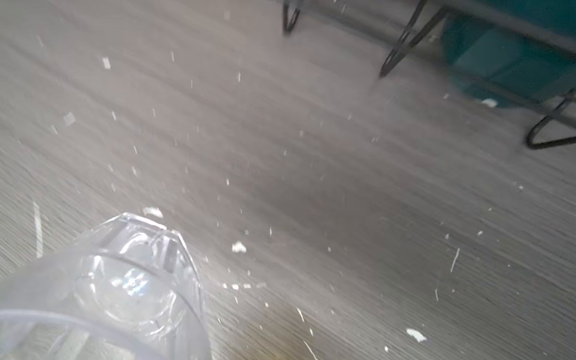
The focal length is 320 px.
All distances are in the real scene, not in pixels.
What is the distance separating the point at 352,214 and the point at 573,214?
0.144 meters

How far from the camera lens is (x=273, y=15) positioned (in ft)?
0.937

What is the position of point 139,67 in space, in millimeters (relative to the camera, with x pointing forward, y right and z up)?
(269, -132, 94)

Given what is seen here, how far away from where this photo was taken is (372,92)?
0.919 feet

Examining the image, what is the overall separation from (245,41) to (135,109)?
10.9cm

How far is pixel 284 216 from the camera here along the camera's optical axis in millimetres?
258

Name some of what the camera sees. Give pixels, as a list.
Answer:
- clear glass (69, 357)
- dish rack (518, 21)

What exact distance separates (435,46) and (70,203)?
31.7 centimetres

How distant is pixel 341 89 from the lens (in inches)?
10.97

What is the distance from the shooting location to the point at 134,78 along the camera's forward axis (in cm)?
26.7

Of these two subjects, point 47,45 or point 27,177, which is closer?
point 27,177

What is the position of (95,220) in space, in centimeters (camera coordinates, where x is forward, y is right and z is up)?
(24.4, -16.3, -3.2)

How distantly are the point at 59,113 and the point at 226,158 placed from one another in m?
0.159

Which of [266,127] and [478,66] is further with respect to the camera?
[266,127]

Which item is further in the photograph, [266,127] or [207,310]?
[266,127]

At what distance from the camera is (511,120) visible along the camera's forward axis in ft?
0.932

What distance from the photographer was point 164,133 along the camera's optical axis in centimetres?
26.1

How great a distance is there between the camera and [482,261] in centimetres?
26.5
